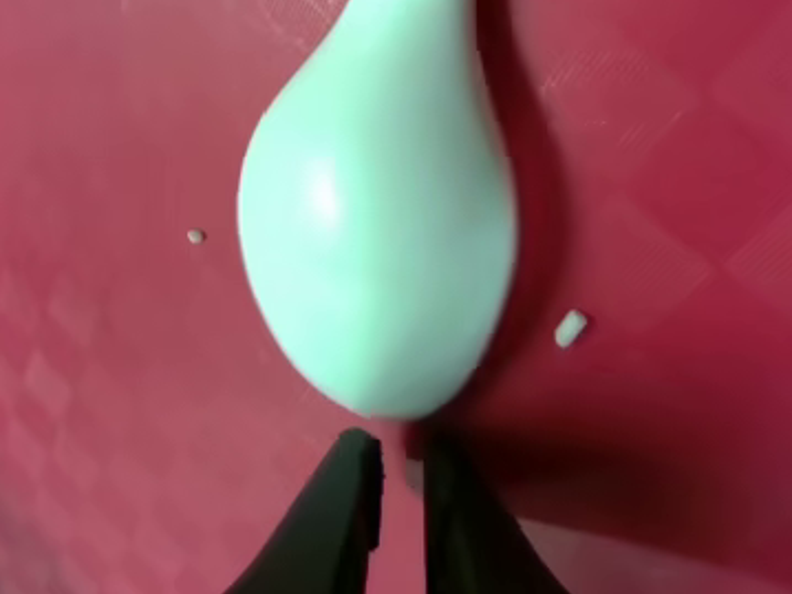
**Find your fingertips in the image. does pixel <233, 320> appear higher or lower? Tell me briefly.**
Pixel <233, 320> is higher in the image.

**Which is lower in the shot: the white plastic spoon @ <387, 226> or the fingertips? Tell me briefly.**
In the shot, the fingertips appear lower than the white plastic spoon @ <387, 226>.

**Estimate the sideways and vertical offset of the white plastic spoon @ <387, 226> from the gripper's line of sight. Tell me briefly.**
Go 0.1 centimetres to the left and 3.9 centimetres up.

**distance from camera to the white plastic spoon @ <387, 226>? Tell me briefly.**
The white plastic spoon @ <387, 226> sits about 7.2 centimetres away.

